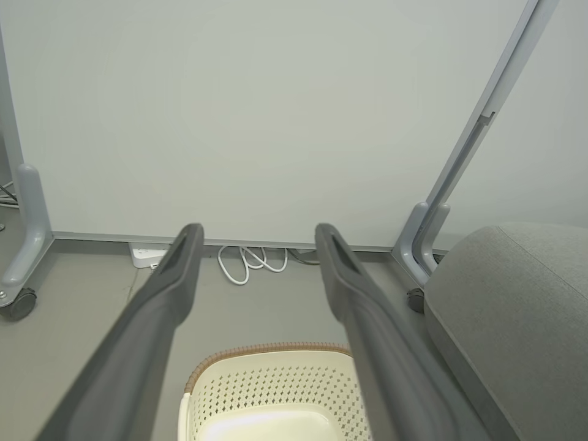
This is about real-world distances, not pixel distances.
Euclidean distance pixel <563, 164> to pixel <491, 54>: 461 mm
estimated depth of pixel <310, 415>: 528 mm
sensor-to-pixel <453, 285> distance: 632 mm
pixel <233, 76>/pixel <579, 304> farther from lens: Pixel <233, 76>
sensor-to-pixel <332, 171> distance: 721 mm
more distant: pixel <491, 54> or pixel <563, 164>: Pixel <563, 164>
